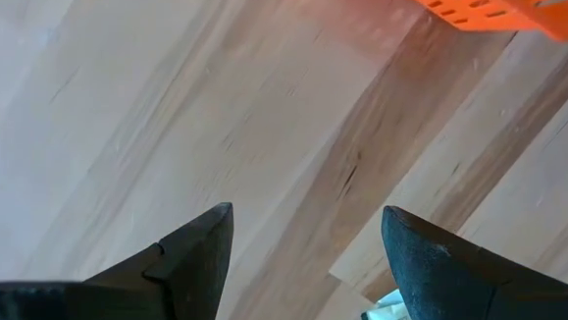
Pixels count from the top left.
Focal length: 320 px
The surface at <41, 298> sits 3.4cm from the camera.
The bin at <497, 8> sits 10.9cm from the camera.
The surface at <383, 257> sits 17.1cm from the camera.
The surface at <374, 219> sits 16.8cm from the camera.
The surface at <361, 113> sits 16.0cm from the camera.
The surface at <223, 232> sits 9.2cm from the camera.
